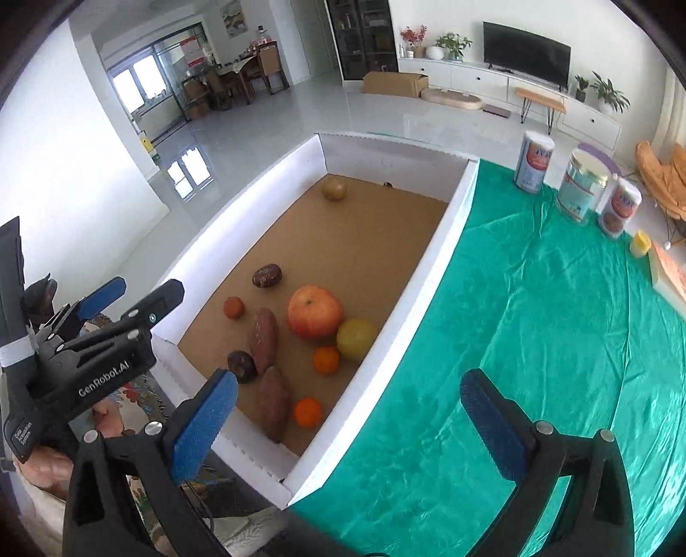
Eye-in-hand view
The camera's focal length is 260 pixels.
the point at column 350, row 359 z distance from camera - 0.273m.
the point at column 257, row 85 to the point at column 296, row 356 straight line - 4.352m.
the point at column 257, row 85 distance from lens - 2.877m.
